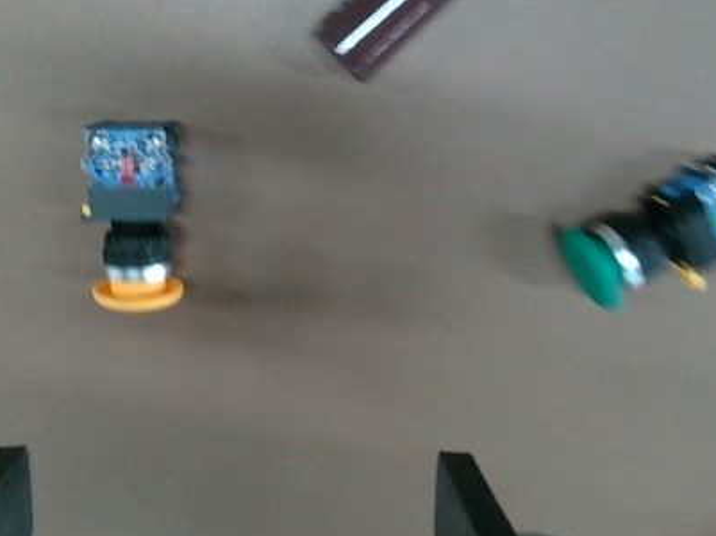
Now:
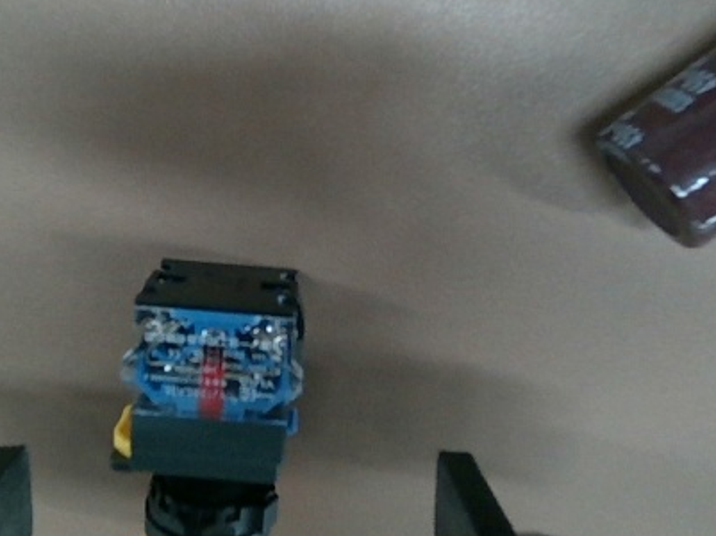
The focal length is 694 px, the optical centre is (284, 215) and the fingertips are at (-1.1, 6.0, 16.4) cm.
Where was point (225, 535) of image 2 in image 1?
[142, 252]
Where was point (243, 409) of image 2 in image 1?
[144, 181]
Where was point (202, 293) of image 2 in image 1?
[120, 126]
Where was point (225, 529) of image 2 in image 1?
[141, 250]
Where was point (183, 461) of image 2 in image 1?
[116, 212]
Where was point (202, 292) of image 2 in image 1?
[120, 123]
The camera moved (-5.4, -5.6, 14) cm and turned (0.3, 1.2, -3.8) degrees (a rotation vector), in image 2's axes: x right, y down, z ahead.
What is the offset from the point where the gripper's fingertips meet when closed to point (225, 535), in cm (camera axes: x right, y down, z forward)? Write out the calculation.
In image 1: (142, 252)
Lens distortion: small
With the camera's turn undone = (142, 252) rotated by (-0.3, -1.2, 3.8) degrees = (124, 246)
Parallax in y = 246 − 535 = -289 px
Pixels from centre = 246 − 215 = 31 px
Depth = (focal length × move down − pixels from centre × move ahead) ÷ parallax = (694 × (-5.6) − 31 × 14) ÷ (-289) = (-3886.4 − 434) ÷ (-289) = -4320.4 ÷ (-289) = 14.9 cm
Right of the camera = (x − centre x) × depth ÷ focal length = (225 − 284) × 14.9 ÷ 694 = -1.3 cm
Down from the camera = (y − centre y) × depth ÷ focal length = (535 − 215) × 14.9 ÷ 694 = 6.9 cm
Offset = (right, down, depth) − fingertips = (-1.3, 6.9, 14.9) − (-1.1, 6.0, 16.4) = (-0.2, 0.9, -1.5) cm
Between the fingers? yes
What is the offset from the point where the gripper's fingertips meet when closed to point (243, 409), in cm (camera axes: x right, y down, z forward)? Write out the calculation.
In image 1: (144, 181)
Lens distortion: small
With the camera's turn undone = (144, 181) rotated by (-0.3, -1.2, 3.8) degrees = (131, 175)
Parallax in y = 175 − 409 = -234 px
Pixels from centre = 175 − 215 = -40 px
Depth = (focal length × move down − pixels from centre × move ahead) ÷ parallax = (694 × (-5.6) − (-40) × 14) ÷ (-234) = (-3886.4 − (-560)) ÷ (-234) = -3326.4 ÷ (-234) = 14.2 cm
Right of the camera = (x − centre x) × depth ÷ focal length = (243 − 284) × 14.2 ÷ 694 = -0.8 cm
Down from the camera = (y − centre y) × depth ÷ focal length = (409 − 215) × 14.2 ÷ 694 = 4.0 cm
Offset = (right, down, depth) − fingertips = (-0.8, 4.0, 14.2) − (-1.1, 6.0, 16.4) = (0.3, -2.0, -2.2) cm
Between the fingers? no
